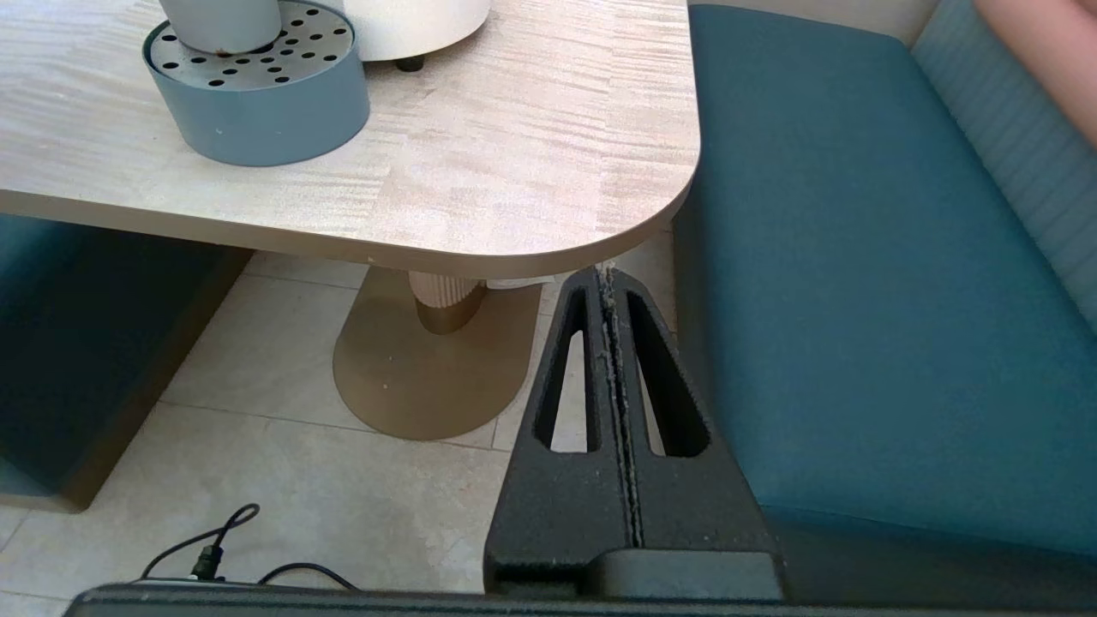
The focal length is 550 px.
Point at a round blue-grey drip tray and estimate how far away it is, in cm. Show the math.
Position in the image: (268, 105)
Edges: (166, 103), (361, 67)
Apparent size = sqrt((361 - 166)^2 + (103 - 67)^2) = 198 px
True size ≈ 11.3 cm
Distance = focal length * true size / apparent size = 550 * 11.3 / 198 = 31.4 cm
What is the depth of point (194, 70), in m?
0.315
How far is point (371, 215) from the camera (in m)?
0.328
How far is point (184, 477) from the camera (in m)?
0.926
